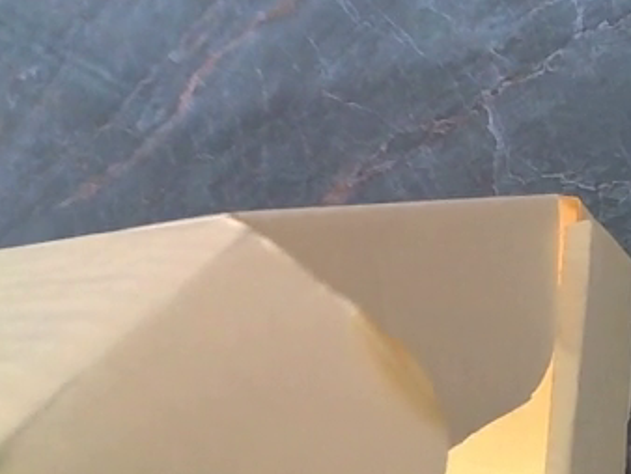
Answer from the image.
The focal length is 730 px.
Q: If I'm looking through this camera, how far away is the spot at pixel (546, 299)? I need it in inches. Round it. Tell me briefly.
A: The camera sees the spot at pixel (546, 299) at a depth of 5 in.
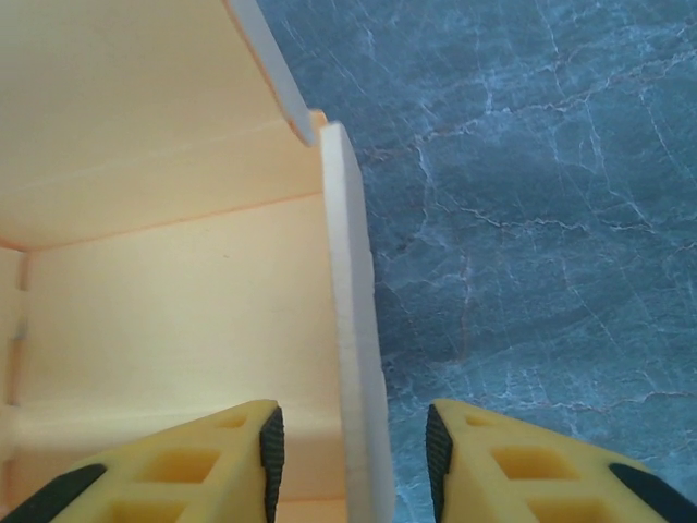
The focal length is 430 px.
Q: If I'm looking through this camera, how far away is the spot at pixel (565, 252)? I need it in inches. Round it. Tell me briefly.
A: The camera sees the spot at pixel (565, 252) at a depth of 7 in.
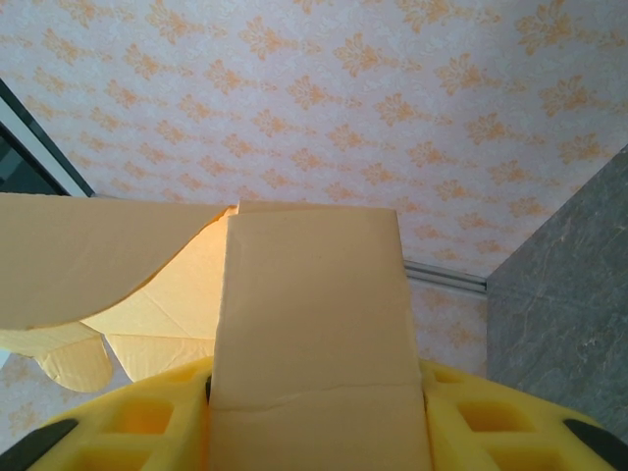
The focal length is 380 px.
Q: If I'm looking through this camera, how far away is the spot at pixel (520, 234)? I need it in inches. Round it. Tell me briefly.
A: The camera sees the spot at pixel (520, 234) at a depth of 27 in.
